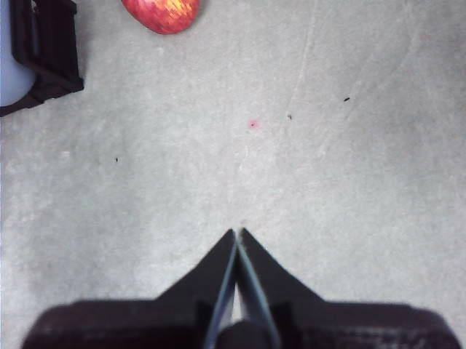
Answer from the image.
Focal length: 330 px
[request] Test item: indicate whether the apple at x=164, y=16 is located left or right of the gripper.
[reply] Left.
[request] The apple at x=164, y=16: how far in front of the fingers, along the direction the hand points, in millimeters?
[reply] About 241 millimeters.
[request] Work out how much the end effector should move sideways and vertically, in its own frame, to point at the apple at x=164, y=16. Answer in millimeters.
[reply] Left: 72 millimeters, up: 99 millimeters.
